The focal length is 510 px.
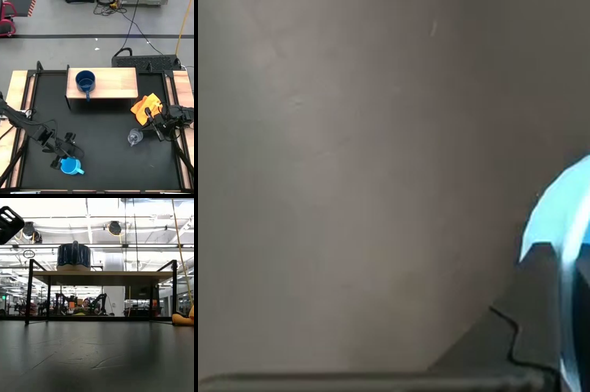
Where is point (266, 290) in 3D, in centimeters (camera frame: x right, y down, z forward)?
(-4.9, 3.8, 22.4)

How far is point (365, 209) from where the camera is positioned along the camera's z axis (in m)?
0.227

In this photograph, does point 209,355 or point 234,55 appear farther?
point 234,55

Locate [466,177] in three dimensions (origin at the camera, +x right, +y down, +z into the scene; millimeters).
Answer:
(33, -8, 224)

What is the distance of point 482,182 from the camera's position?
0.731 ft

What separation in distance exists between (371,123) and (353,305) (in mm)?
80

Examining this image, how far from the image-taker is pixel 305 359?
8.45 inches

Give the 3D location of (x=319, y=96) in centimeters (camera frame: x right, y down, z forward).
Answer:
(-3.2, -4.5, 24.4)

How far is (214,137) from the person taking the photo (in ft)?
0.802

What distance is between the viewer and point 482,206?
0.220 metres

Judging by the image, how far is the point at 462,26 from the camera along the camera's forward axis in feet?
0.799

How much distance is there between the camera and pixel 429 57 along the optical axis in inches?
9.51

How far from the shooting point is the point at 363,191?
0.752 feet

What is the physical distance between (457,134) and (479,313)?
8.0 centimetres

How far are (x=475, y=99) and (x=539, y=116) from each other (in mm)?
31

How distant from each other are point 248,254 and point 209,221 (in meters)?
0.022

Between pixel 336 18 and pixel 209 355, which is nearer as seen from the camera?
pixel 209 355

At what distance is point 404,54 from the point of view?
0.799 ft

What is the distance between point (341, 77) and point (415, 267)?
0.310ft

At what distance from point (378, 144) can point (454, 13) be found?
7.6cm
